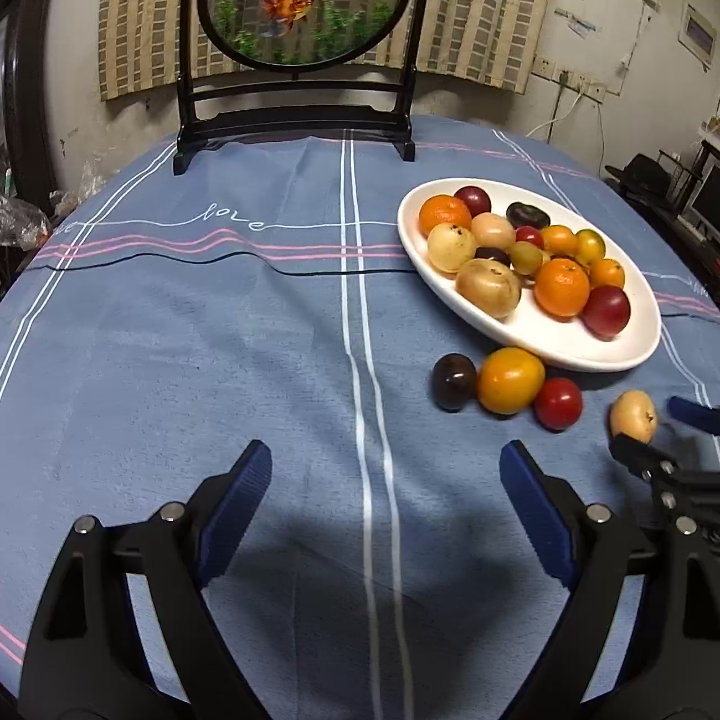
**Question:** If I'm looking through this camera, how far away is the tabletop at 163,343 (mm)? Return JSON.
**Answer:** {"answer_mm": 189}

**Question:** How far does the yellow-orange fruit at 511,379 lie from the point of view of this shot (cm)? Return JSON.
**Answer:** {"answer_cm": 17.3}

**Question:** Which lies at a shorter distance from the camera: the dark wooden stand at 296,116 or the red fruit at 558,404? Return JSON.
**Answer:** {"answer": "red fruit"}

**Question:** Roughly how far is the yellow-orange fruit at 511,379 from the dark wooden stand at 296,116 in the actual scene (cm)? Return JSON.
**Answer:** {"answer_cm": 48.9}

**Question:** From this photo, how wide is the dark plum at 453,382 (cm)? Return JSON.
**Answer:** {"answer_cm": 2.5}

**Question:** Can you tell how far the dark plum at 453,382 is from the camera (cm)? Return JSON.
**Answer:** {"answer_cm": 18.0}

